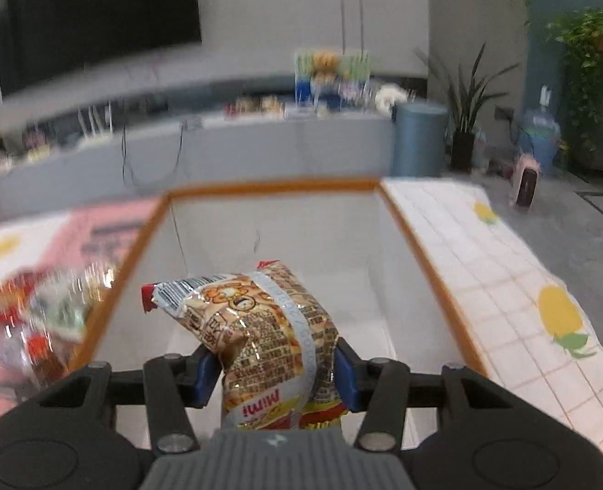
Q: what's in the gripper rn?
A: a shiny printed snack packet
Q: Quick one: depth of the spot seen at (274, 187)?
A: Roughly 32.5 centimeters.
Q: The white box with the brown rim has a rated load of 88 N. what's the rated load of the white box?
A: The white box is rated for 88 N.
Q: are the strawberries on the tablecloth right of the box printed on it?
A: The printed fruit there is yellow and lemon-like, not strawberries.
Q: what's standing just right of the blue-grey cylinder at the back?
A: a potted plant with long leaves
